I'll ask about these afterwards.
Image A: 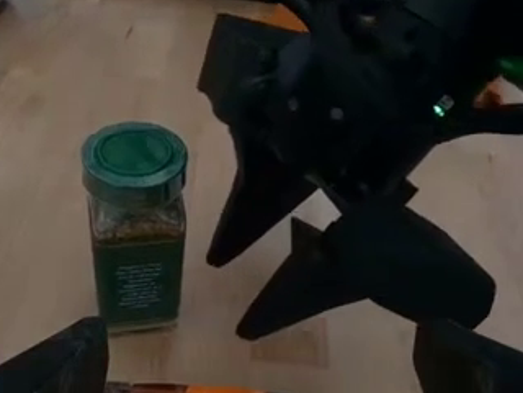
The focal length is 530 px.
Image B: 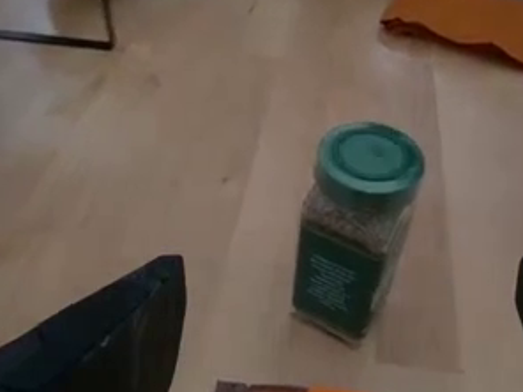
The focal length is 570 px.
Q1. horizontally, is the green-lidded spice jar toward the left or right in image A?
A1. Left

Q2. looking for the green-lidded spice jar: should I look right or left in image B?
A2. Right

